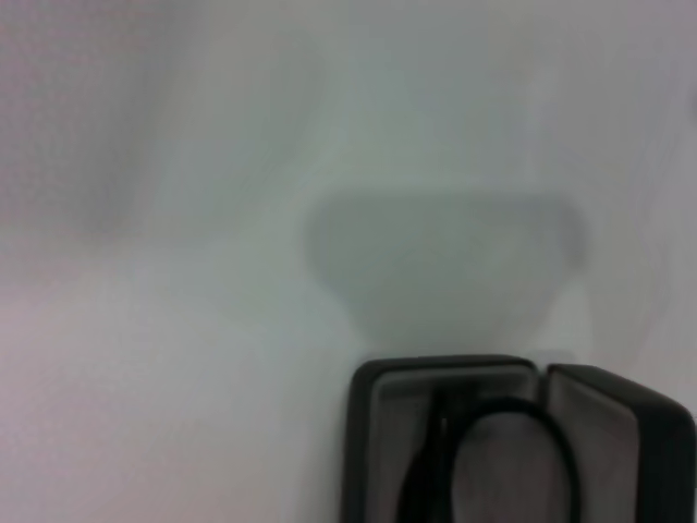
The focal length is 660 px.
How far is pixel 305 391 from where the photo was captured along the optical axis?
0.647ft

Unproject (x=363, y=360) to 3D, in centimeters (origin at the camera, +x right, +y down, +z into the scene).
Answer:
(0.2, 3.0, 20.4)

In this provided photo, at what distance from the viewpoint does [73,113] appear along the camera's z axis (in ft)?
0.559

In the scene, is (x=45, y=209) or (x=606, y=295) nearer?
(x=45, y=209)

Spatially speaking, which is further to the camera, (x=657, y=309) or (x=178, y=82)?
(x=657, y=309)

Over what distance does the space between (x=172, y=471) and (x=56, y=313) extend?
5.3cm

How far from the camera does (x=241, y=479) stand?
0.627 feet

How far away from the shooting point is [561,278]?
0.233 metres

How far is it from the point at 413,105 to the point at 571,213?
0.233 feet

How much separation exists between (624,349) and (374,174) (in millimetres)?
117

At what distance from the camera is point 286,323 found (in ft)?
0.639

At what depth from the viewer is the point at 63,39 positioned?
16.9cm

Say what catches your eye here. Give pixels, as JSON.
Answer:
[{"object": "black glasses", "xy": [479, 459]}]

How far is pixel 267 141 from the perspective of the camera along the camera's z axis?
0.624ft

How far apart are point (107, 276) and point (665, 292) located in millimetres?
199

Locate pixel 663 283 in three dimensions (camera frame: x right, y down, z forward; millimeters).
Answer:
(116, 8, 252)

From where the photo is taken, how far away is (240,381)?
7.47 inches

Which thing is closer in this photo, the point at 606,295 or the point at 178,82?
the point at 178,82
